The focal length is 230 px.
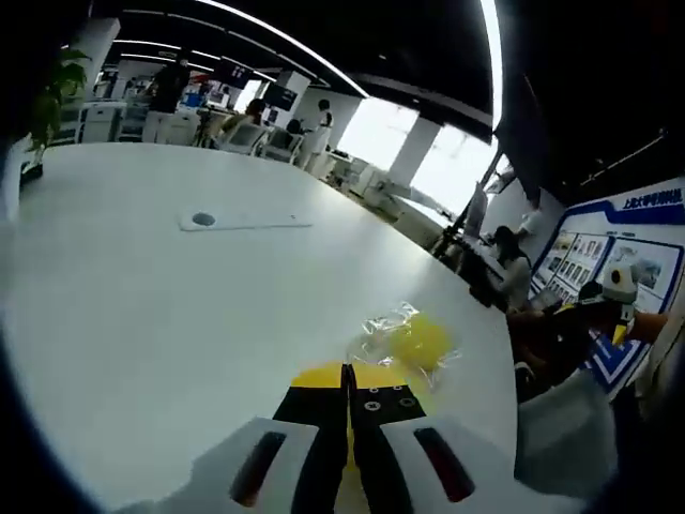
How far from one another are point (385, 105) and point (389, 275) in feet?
18.787

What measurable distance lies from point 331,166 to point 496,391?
475.9 centimetres

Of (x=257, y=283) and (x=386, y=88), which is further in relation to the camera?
(x=386, y=88)

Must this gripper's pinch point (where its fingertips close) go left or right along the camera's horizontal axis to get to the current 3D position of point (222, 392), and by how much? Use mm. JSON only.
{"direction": "left", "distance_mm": 96}

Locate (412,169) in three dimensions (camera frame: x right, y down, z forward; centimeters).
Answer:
(143.6, -191.4, 457.7)

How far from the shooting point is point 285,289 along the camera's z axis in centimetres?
28.4

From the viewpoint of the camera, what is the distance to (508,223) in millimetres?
3674

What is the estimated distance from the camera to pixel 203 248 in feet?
0.866

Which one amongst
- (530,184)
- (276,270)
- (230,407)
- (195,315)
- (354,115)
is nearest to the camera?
(230,407)

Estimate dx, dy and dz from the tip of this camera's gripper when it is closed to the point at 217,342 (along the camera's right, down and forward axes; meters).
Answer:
(-0.115, 0.027, 0.047)

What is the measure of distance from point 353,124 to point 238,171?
552.9cm

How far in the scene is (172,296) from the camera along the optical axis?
179mm

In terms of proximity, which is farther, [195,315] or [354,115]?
[354,115]

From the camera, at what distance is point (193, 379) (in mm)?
128

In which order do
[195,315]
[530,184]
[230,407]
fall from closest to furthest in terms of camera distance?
1. [230,407]
2. [195,315]
3. [530,184]

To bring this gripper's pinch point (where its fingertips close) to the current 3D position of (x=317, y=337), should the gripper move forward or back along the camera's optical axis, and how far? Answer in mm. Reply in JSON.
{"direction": "forward", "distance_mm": 115}

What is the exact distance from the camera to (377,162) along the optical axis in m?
4.939

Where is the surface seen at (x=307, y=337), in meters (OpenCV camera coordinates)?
(-0.043, 0.088, 0.233)

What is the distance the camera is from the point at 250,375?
16.2 cm

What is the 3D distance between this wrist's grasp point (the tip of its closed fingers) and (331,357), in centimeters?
11.5

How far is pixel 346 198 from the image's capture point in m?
0.936

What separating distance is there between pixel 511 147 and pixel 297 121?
2.675 m

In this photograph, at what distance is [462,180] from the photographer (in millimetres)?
4068

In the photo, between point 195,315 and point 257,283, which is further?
point 257,283

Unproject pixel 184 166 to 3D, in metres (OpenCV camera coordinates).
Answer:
(-0.440, -0.245, 0.461)

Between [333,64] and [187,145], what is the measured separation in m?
3.429

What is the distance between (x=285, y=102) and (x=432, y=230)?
298.7cm
